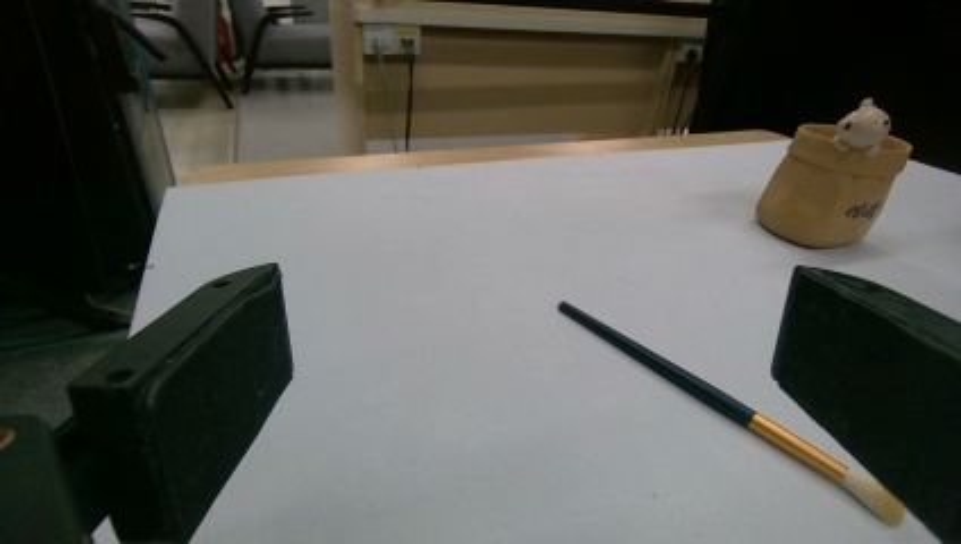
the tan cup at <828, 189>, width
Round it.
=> 8 cm.
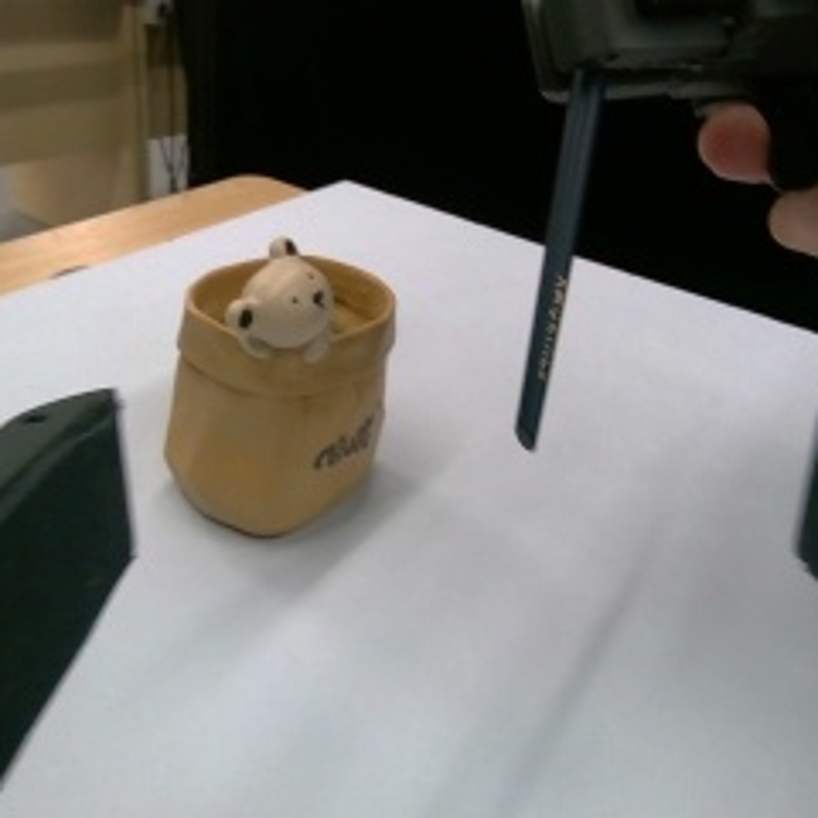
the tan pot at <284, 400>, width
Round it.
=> 7 cm.
